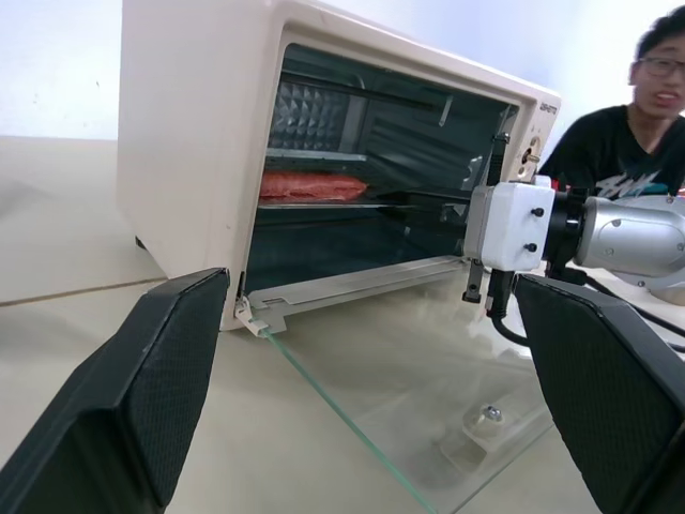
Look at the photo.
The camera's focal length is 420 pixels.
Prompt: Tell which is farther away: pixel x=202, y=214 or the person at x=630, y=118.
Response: the person at x=630, y=118

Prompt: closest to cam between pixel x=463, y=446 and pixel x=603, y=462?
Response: pixel x=603, y=462

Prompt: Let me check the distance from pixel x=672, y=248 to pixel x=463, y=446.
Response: 176 mm

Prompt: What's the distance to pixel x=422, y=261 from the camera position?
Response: 339 mm

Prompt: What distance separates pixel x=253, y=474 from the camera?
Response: 191 mm

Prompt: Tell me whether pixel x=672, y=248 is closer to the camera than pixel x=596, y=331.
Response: no

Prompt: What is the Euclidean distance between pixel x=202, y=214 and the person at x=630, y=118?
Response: 1125 mm

